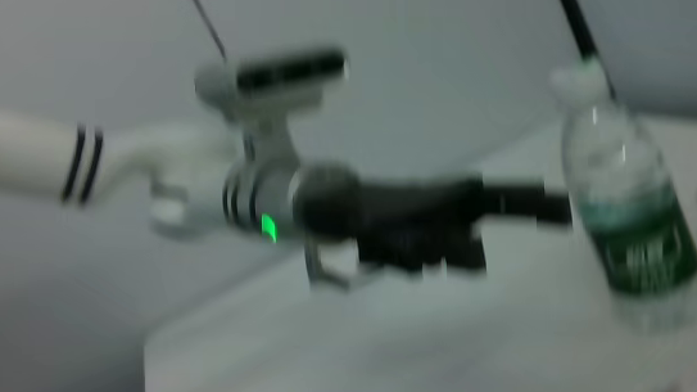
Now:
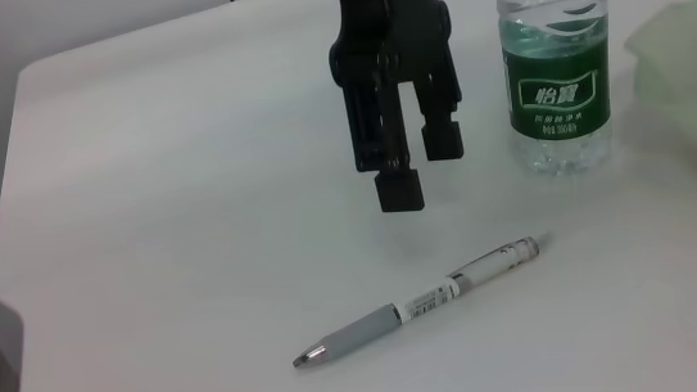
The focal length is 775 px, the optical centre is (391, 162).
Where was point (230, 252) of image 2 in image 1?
out of view
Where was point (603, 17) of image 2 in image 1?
[667, 178]
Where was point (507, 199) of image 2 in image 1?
[627, 362]
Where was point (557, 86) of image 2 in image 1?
[643, 246]
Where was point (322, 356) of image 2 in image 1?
out of view
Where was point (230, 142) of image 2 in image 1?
[354, 364]
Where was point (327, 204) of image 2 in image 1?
out of view
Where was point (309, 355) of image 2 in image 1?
out of view
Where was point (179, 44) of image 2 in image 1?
[287, 289]
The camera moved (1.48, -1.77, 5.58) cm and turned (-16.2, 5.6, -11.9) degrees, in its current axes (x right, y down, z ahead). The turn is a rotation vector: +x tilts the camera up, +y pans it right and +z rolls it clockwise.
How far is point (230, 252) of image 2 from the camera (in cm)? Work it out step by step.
In image 1: out of view, so can't triangulate
Estimated depth ≈ 46.7 cm
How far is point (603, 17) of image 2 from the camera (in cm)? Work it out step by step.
In image 1: (667, 178)
Lens distortion: small
Corrected for the turn = (667, 178) rotated by (16.2, -5.6, 11.9) degrees = (604, 8)
Parallax in y = 8 - 17 = -9 px, too small to triangulate
Estimated depth ≈ 42.6 cm
